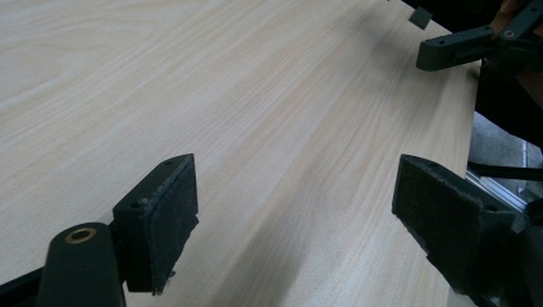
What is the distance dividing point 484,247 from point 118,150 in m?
0.143

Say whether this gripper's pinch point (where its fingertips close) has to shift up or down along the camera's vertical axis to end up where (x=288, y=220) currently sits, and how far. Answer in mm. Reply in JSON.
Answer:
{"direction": "down", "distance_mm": 26}

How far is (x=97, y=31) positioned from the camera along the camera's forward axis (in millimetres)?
169

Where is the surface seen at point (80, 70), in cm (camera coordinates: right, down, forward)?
(-10.4, -4.5, 15.0)

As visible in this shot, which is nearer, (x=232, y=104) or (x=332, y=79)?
(x=232, y=104)

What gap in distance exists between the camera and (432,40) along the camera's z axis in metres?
0.184

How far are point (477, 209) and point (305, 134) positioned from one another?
0.117 m

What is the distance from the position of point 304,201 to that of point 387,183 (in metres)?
0.061

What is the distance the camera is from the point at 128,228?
0.211 feet

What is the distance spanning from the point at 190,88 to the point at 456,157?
20.0 centimetres

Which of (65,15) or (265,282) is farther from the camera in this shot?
(65,15)

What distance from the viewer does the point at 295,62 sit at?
21.3cm

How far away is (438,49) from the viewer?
0.590ft

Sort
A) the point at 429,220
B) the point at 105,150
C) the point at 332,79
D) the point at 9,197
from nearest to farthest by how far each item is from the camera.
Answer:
the point at 429,220 → the point at 9,197 → the point at 105,150 → the point at 332,79

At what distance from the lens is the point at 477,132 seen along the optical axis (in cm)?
135.9

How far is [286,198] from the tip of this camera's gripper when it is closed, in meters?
0.037

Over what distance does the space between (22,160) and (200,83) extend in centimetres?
9.5

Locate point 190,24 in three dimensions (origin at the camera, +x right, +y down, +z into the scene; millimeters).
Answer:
(-59, -93, 199)

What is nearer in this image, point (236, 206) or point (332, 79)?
point (236, 206)

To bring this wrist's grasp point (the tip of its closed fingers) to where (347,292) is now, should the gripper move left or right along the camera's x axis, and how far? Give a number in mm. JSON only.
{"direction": "right", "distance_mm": 26}

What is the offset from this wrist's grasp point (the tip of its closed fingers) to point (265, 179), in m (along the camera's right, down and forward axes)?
(-0.013, 0.006, 0.035)

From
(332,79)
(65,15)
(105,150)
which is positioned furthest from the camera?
(332,79)

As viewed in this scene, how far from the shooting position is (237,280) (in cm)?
11.8

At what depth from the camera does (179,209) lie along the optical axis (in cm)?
8.2

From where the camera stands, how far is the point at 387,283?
138 millimetres

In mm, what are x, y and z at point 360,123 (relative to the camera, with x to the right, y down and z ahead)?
(63, -22, 198)

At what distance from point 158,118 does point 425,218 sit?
0.132 metres
